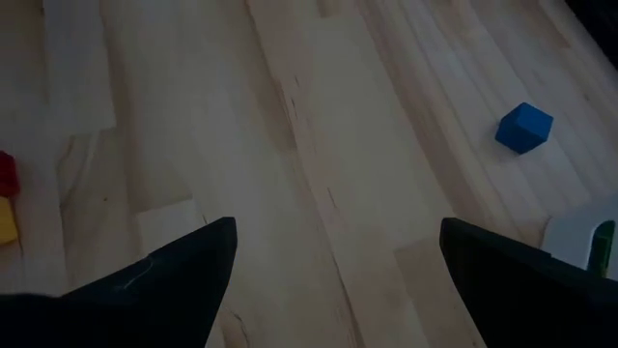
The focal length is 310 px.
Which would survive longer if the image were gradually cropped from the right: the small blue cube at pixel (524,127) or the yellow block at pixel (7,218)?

the yellow block

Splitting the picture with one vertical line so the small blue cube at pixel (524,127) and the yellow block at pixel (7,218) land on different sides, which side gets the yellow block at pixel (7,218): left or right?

left

